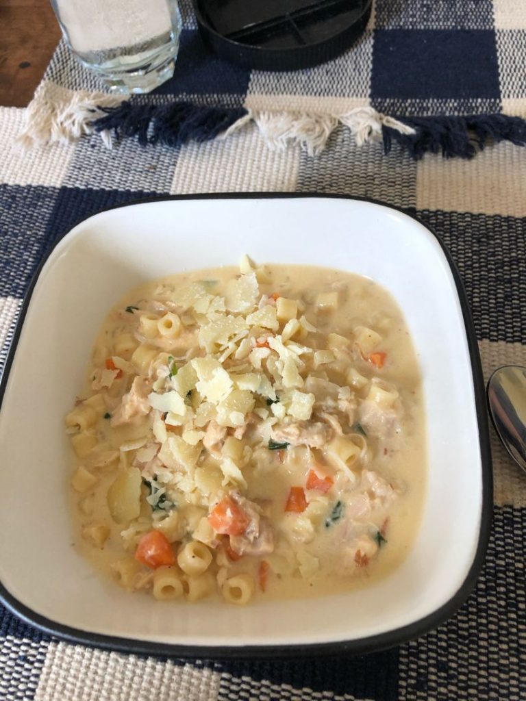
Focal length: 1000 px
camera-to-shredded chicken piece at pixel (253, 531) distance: 0.342 metres
